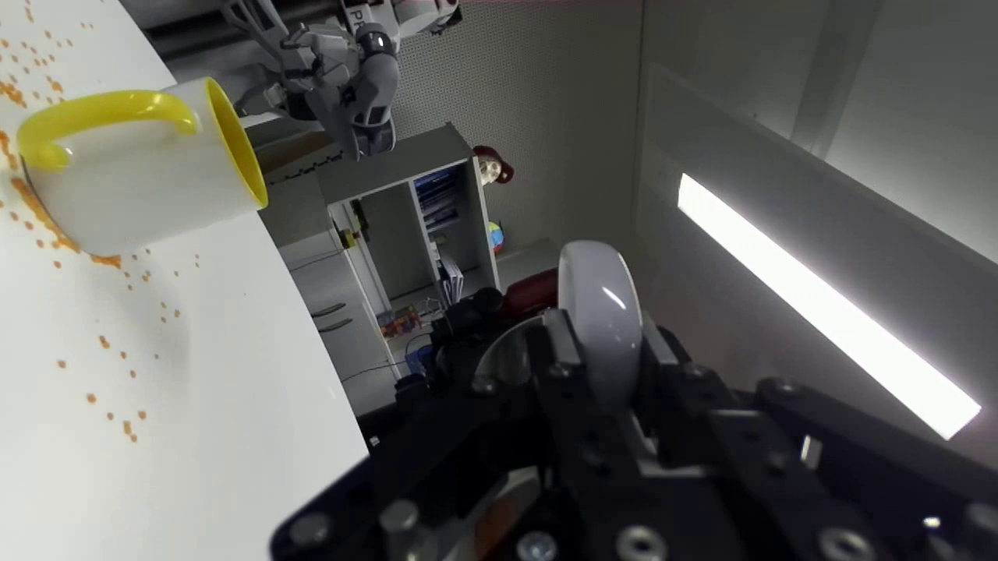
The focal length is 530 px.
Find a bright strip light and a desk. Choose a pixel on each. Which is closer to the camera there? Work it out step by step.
Bright strip light: pixel (819, 305), depth ~ 190.3 cm
Desk: pixel (242, 437), depth ~ 41.0 cm
Comparison: 41.0 < 190.3
Closer to the camera: desk
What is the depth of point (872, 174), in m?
1.917
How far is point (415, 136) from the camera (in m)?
2.576
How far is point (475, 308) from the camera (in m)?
1.982
